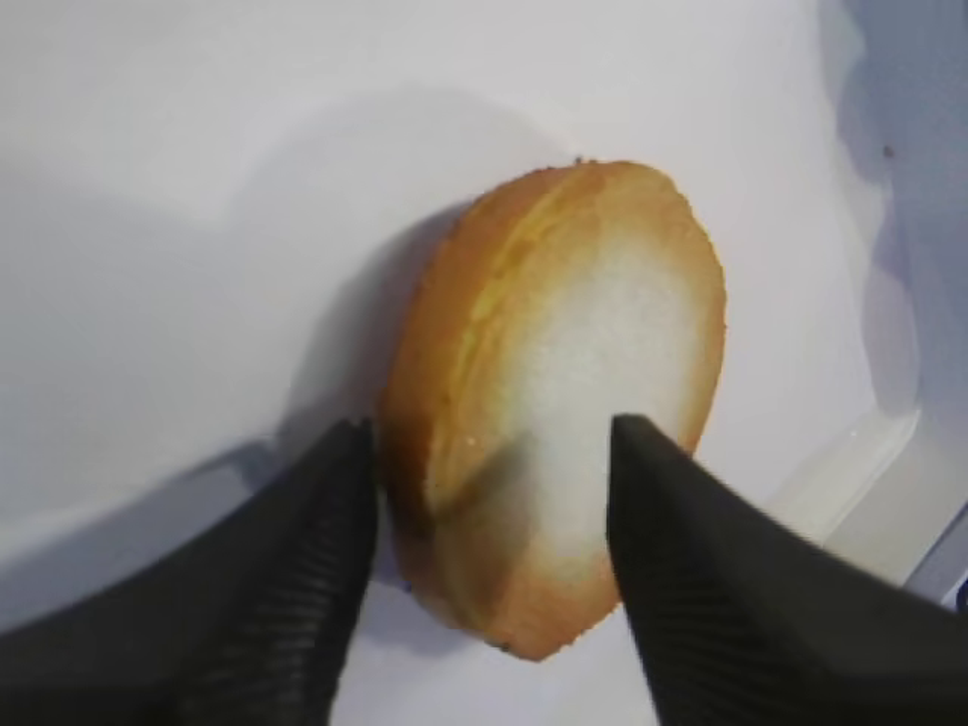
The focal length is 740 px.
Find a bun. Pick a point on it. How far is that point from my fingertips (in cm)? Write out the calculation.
Where the fingertips would meet: at (491, 499), depth ≈ 12.1 cm
Bun: at (560, 380), depth ≈ 12.5 cm
Forward = object depth − fingertip depth = 12.5 − 12.1 = 0.4 cm
Right of the fingertips ≈ 1.2 cm
Down from the fingertips ≈ -1.9 cm
Straight-line distance = √(forward² + right² + down²) = √(0.4² + 1.2² + (-1.9)²) = 2.3 cm
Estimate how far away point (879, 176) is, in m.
0.229
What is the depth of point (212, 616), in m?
0.064
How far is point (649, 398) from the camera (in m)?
0.141
